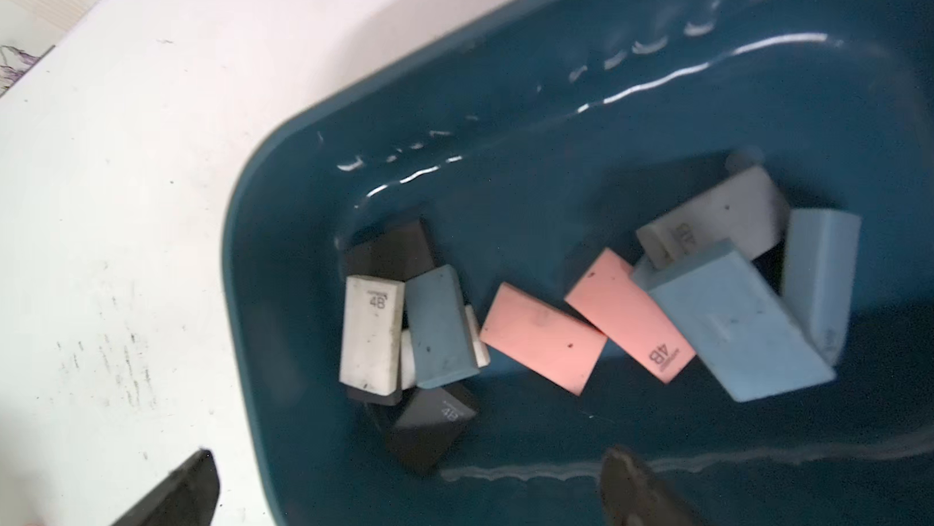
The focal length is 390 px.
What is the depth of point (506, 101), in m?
0.150
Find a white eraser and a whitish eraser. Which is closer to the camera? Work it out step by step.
White eraser: pixel (373, 296), depth ~ 16.5 cm
Whitish eraser: pixel (740, 210), depth ~ 12.6 cm
Compare the depths: 12.6 < 16.5
Closer to the camera: whitish eraser
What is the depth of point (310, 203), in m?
0.174
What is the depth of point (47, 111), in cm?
31.3
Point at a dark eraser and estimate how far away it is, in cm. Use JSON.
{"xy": [396, 256], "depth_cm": 18.0}
